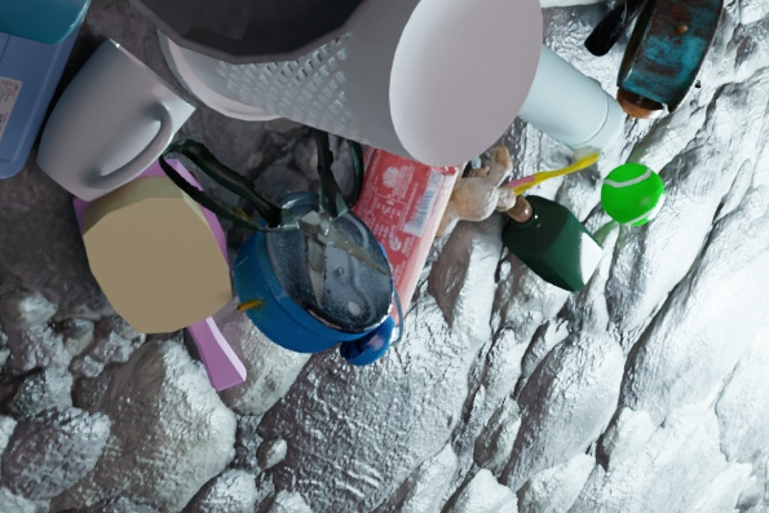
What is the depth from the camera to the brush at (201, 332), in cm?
85.3
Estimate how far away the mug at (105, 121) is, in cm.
74.4
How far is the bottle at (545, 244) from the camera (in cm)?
115.0
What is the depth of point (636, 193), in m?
1.196
